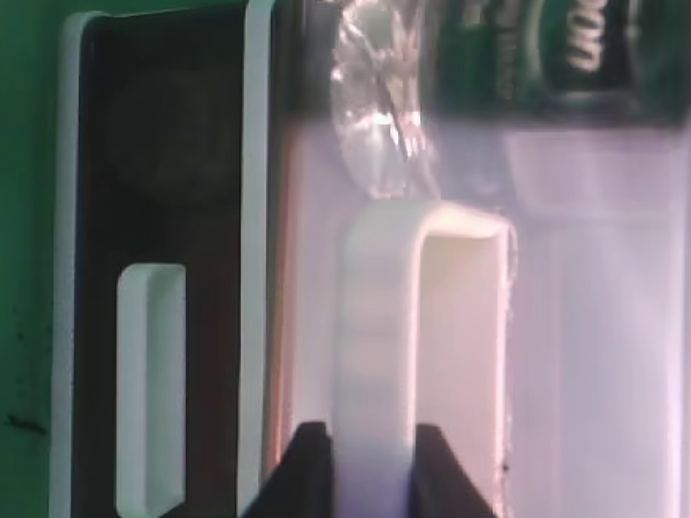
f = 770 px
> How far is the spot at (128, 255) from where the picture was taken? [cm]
29.4
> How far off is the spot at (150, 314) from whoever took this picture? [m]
0.264
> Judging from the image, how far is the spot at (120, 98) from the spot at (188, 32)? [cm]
3.7
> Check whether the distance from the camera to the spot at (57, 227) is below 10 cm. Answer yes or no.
No.
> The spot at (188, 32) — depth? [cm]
29.4
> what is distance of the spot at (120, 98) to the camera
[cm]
30.0
